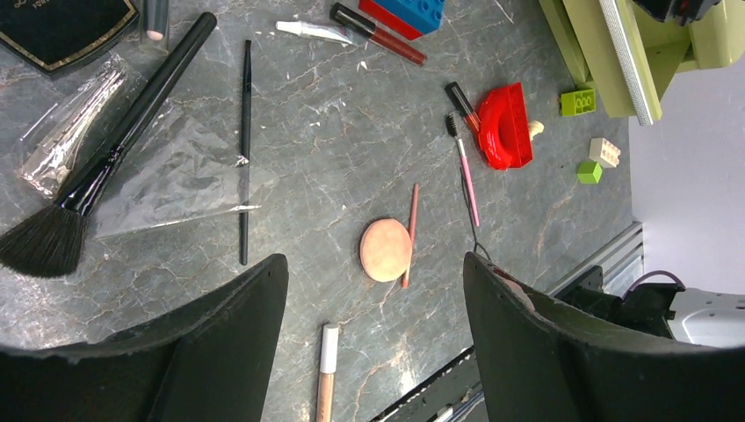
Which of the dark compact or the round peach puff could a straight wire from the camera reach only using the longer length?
The round peach puff.
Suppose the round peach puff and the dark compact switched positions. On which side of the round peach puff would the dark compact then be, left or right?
Right.
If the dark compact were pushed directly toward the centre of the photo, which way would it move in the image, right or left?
Right.
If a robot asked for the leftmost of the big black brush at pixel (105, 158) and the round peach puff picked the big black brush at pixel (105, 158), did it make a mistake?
No.
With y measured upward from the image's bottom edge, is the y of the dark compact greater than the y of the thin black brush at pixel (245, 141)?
Yes.
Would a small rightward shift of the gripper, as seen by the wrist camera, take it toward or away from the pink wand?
Toward.
